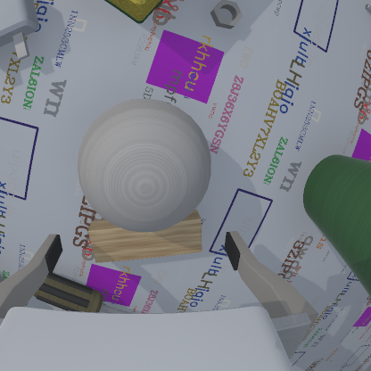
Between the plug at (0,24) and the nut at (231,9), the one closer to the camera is the plug.
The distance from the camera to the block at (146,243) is 17 centimeters.
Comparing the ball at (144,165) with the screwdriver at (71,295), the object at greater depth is the screwdriver.
